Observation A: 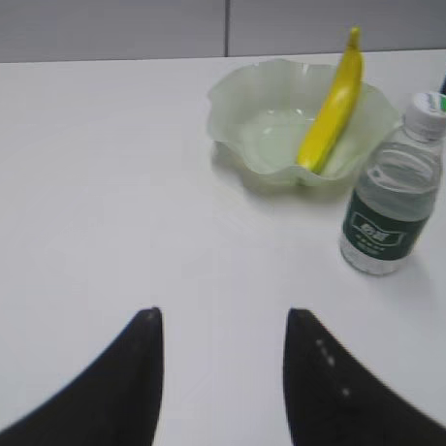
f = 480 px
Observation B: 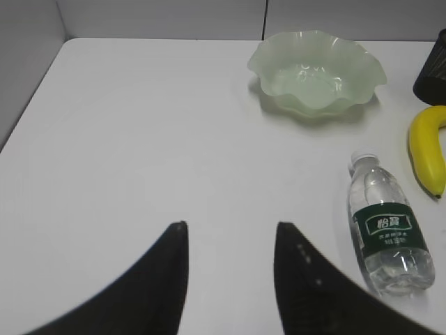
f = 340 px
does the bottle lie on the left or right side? Right.
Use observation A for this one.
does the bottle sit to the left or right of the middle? Right.
